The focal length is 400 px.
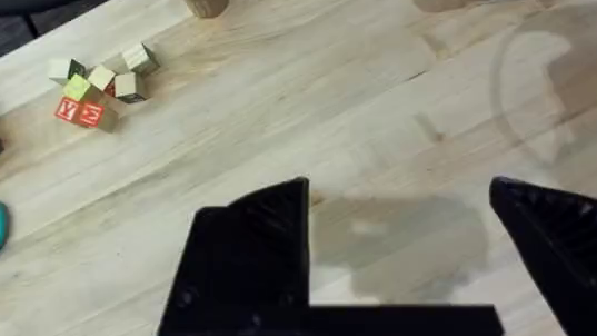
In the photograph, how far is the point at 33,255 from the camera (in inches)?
21.58

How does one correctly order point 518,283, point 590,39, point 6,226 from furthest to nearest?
point 6,226, point 590,39, point 518,283

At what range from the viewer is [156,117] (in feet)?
1.825

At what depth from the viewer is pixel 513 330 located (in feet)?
1.465

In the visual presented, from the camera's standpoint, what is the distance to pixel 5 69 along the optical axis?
608 millimetres

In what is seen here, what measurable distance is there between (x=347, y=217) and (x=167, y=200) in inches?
9.23

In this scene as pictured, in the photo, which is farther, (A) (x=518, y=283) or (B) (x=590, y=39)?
(B) (x=590, y=39)

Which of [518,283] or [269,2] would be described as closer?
[518,283]

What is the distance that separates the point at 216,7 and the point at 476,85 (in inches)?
14.13

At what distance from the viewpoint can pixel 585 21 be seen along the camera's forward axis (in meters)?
0.492

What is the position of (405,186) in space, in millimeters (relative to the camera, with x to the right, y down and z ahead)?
(130, 22, 491)

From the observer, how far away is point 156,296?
0.513 m

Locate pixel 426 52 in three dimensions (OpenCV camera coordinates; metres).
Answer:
(0.165, -0.148, 0.515)

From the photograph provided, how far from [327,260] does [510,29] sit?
37.1 centimetres

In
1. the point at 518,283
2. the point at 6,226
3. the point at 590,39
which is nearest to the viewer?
the point at 518,283

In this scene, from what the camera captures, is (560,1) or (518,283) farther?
(560,1)

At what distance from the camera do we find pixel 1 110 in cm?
59.6

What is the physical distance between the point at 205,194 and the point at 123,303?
169 millimetres

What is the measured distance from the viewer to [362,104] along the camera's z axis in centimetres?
51.6

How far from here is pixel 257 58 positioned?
549 millimetres

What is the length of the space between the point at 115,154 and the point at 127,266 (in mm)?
151

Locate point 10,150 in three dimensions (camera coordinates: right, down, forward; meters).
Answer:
(-0.406, -0.024, 0.582)

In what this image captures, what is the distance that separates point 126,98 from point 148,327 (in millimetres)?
297
